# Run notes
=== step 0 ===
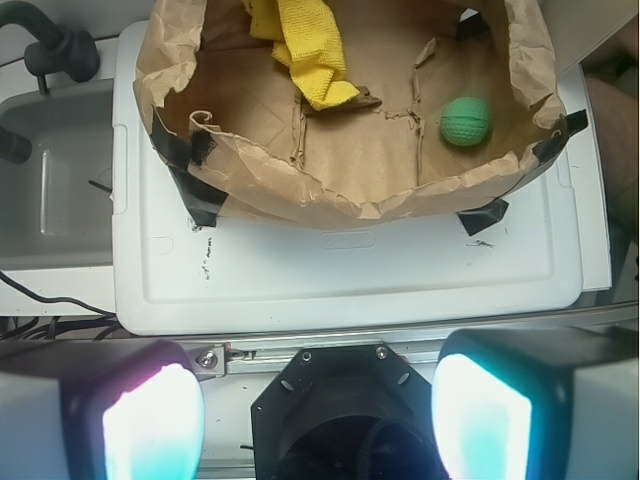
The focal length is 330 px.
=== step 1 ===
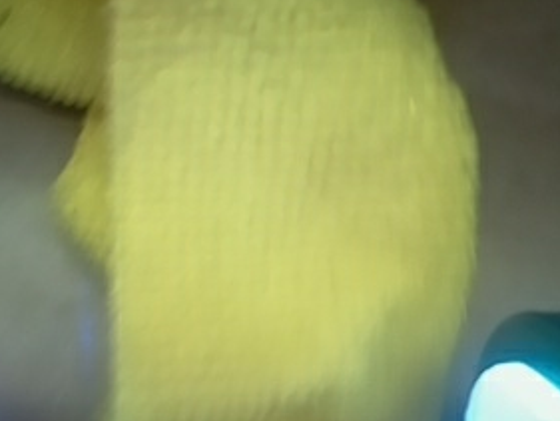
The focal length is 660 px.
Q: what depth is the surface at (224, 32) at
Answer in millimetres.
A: 64
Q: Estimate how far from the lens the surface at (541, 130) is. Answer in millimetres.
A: 118
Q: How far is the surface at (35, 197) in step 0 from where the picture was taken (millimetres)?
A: 311
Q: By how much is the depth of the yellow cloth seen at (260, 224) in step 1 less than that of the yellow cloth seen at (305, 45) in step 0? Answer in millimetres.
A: 171
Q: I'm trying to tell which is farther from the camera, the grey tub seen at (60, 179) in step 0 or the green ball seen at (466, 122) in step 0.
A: grey tub
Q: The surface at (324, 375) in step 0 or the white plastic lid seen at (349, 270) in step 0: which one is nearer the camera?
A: surface at (324, 375) in step 0
